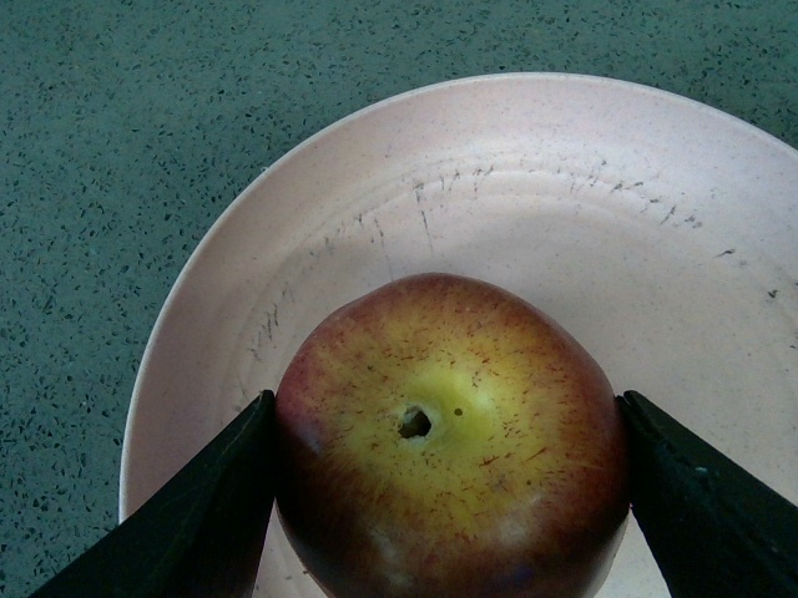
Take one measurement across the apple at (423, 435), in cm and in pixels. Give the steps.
Real span ≈ 6.2 cm
Edge pixels: (278, 435), (624, 435)
Span in the image = 624 - 278 = 346 px
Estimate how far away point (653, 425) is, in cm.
8.7
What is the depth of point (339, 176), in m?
0.166
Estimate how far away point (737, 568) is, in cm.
6.7
